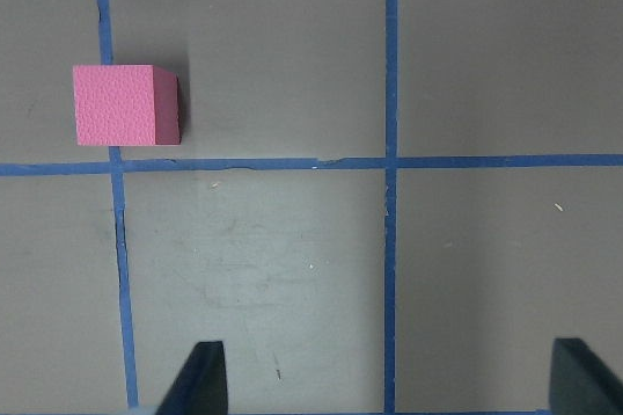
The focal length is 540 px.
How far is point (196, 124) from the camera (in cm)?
46.7
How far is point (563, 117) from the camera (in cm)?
46.4
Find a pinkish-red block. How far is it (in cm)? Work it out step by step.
Position in the image: (124, 103)
Edge pixels: (75, 105), (176, 105)
Span in pixels = 176 − 75 = 101 px
Physical span ≈ 7.5 cm
Distance from the camera = focal length × physical span ÷ span in pixels = 540 × 7.5 ÷ 101 = 40.1 cm
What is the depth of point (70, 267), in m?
0.489
